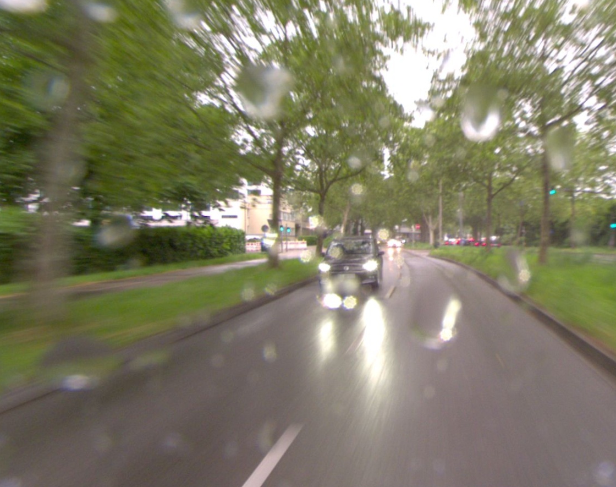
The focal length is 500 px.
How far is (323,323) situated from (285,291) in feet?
16.3

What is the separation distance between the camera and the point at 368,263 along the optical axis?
14739mm

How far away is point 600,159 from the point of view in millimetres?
36157

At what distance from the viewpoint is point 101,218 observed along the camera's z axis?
26509 mm

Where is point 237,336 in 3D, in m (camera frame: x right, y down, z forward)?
(-1.06, 1.64, 9.53)

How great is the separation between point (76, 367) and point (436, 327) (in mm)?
5218

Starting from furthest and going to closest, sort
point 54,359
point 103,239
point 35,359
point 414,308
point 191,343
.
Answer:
point 103,239, point 414,308, point 191,343, point 35,359, point 54,359

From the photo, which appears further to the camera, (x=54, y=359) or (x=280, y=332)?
(x=280, y=332)

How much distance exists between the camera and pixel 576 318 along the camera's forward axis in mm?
6781

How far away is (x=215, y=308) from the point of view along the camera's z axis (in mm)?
11928

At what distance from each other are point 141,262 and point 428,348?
83.3ft

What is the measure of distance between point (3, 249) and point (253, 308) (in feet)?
41.4

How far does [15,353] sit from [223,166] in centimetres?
1295

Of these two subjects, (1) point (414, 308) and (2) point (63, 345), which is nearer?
(2) point (63, 345)

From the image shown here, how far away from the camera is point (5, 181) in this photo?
2536 cm

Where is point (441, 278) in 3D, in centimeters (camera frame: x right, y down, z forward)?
(505, 131, 1806)

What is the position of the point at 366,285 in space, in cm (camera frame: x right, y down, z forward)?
(187, 126, 1489)

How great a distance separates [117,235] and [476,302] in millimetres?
22402

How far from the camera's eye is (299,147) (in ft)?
99.5

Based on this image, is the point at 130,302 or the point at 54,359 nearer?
the point at 54,359

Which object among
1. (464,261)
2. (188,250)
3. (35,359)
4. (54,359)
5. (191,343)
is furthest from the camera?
(188,250)

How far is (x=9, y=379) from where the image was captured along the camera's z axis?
267 inches

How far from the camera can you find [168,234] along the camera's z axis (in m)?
33.6
